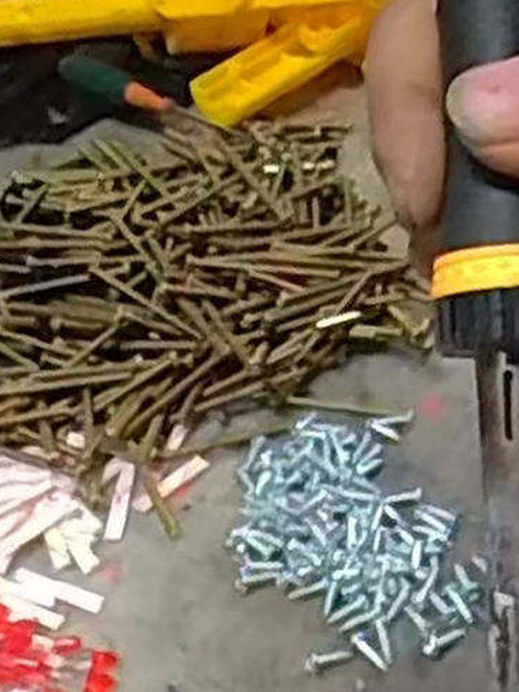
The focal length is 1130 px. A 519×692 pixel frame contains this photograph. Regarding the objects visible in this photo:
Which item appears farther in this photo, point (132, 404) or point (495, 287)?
point (132, 404)

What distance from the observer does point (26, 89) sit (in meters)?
0.567

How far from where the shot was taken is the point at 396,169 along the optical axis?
19.9 centimetres

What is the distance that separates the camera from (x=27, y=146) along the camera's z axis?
21.45 inches

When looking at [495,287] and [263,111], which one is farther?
[263,111]

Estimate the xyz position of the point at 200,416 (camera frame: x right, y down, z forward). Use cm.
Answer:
(-2.1, 2.5, 39.7)

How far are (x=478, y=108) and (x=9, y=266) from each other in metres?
0.303

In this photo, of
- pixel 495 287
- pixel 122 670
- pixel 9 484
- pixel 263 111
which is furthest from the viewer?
pixel 263 111

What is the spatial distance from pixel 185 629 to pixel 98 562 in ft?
0.120

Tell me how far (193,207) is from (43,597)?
17.8 centimetres

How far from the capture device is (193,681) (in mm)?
319

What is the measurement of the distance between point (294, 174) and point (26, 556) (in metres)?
0.204

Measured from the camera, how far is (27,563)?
0.350m

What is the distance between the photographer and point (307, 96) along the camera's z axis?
0.577 m

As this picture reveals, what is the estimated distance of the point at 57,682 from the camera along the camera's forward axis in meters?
0.313

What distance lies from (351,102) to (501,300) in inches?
15.57

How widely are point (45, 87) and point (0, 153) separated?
1.86 inches

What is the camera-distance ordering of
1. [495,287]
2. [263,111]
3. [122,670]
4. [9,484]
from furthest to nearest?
[263,111] → [9,484] → [122,670] → [495,287]

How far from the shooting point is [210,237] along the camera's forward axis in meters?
0.432

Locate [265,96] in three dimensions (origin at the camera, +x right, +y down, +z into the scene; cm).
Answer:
(0.2, -11.9, 55.8)

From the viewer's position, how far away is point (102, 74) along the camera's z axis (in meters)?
0.547

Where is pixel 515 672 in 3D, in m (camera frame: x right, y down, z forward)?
(0.043, 0.055, 0.190)

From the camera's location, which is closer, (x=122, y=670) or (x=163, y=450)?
(x=122, y=670)
